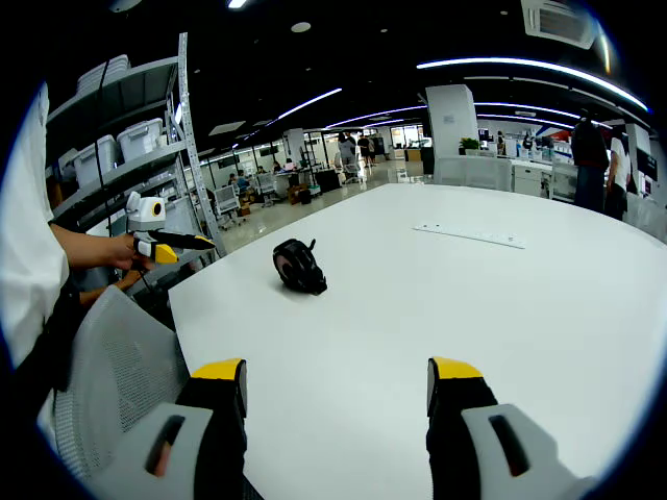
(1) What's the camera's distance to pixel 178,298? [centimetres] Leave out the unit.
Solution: 45.0
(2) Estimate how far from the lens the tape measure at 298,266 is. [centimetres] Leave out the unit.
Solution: 35.8
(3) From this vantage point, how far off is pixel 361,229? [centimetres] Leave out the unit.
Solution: 60.3
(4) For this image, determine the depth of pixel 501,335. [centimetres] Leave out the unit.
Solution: 20.5
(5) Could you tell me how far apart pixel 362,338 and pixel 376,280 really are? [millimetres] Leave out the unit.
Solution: 129
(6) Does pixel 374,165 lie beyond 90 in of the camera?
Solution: yes
